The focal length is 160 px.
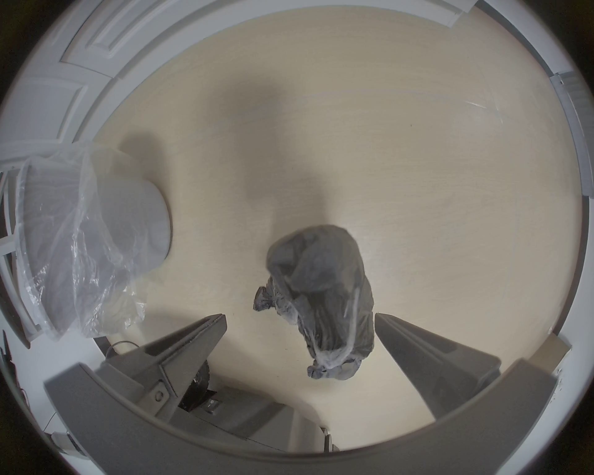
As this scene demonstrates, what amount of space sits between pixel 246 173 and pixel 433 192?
0.264 meters

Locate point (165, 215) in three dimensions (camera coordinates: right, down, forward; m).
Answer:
(-0.228, -0.038, 0.228)

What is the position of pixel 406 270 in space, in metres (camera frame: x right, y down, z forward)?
(0.158, 0.048, 0.204)

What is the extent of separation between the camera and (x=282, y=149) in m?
0.196

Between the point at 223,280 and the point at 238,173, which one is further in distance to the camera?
the point at 223,280

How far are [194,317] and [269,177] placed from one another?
12.22 inches

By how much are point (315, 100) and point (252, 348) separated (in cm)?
43.1

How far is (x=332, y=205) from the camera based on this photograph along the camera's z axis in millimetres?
202

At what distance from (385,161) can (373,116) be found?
65 millimetres

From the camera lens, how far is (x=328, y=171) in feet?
0.639

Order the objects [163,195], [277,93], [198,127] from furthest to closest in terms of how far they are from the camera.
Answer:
1. [163,195]
2. [198,127]
3. [277,93]

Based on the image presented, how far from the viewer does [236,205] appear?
219 mm

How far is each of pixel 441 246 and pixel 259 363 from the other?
394 millimetres

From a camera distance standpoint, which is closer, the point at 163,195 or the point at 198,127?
the point at 198,127

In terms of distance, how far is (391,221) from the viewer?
0.640ft

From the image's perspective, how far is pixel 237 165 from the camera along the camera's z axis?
8.20 inches

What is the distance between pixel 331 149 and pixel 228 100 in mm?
181

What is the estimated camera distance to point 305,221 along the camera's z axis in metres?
0.211

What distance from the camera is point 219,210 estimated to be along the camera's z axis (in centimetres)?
22.4

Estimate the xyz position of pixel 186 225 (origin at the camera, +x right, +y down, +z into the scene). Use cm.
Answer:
(-18.8, -2.1, 23.9)

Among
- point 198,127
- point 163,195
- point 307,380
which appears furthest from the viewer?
point 307,380

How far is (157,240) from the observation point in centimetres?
20.9

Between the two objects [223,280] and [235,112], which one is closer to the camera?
[235,112]
